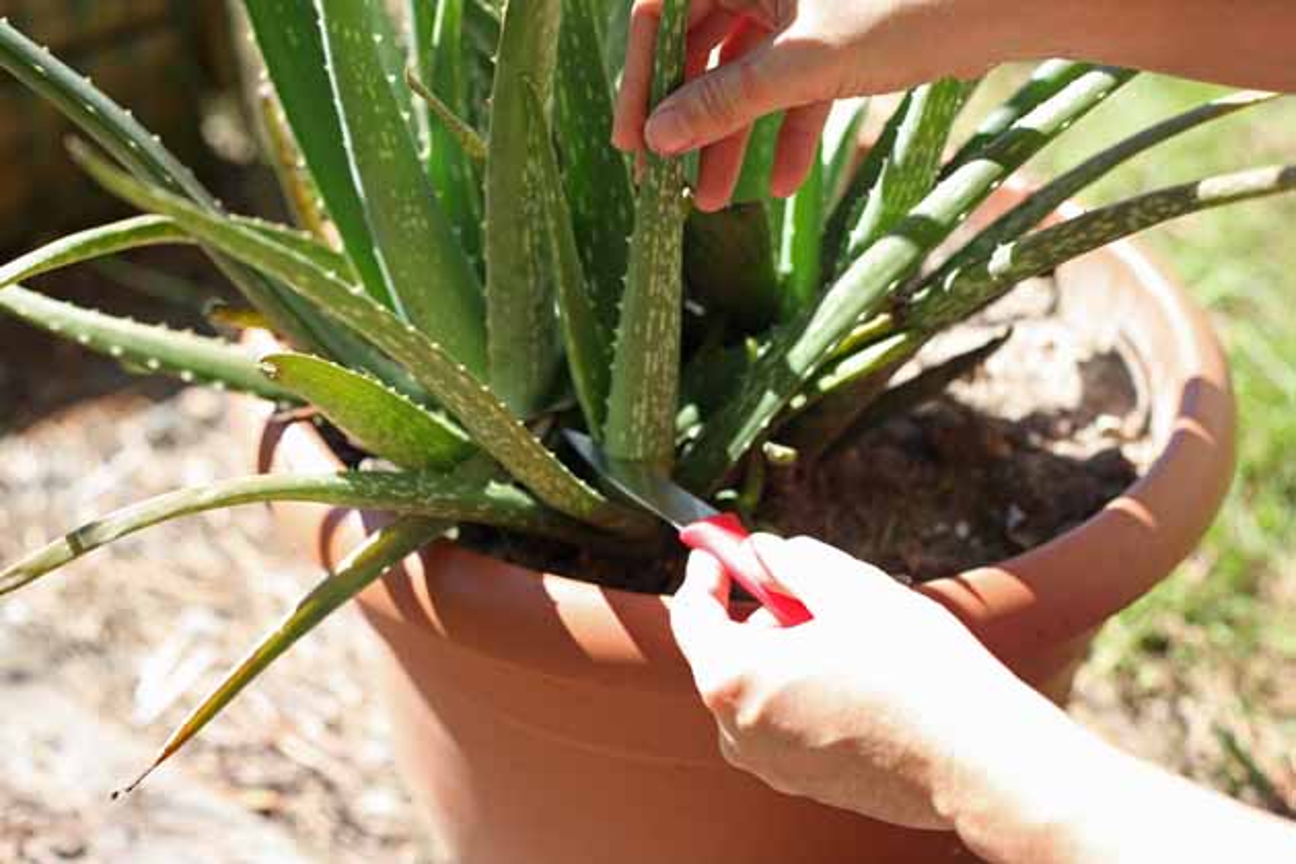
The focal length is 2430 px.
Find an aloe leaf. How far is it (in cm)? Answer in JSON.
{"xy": [396, 344], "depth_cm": 98.6}
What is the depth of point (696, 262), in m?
1.181
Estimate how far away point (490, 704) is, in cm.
111.1
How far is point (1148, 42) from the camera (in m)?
0.962
